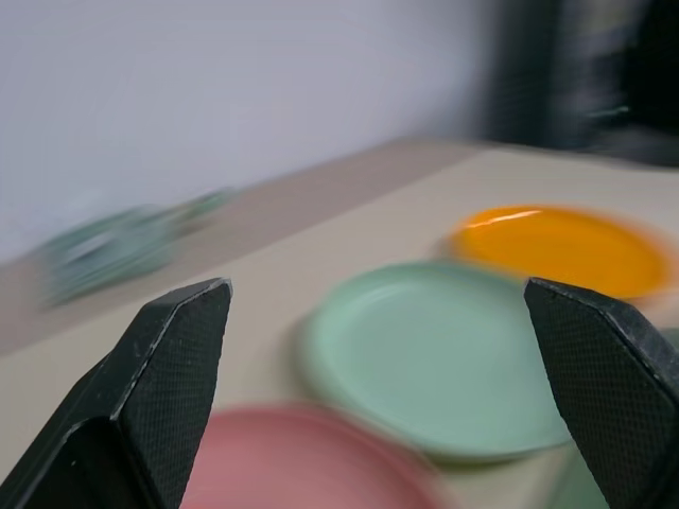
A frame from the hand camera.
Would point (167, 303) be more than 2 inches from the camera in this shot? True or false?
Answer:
True.
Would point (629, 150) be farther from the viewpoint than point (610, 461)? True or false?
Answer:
True.
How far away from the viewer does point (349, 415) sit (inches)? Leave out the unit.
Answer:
9.3
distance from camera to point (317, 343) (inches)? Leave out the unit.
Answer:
11.5
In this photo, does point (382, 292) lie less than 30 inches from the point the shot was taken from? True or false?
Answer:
True.
